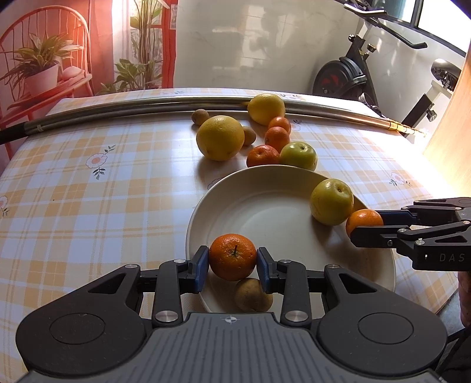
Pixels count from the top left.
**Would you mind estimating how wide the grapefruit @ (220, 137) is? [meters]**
0.058 meters

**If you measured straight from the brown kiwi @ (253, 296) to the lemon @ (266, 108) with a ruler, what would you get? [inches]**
11.2 inches

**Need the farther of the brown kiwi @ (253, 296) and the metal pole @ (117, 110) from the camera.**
The metal pole

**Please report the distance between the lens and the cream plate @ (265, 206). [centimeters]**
22.5 centimeters

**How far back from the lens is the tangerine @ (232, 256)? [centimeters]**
13.9 centimeters

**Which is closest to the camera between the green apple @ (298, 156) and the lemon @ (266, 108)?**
The green apple

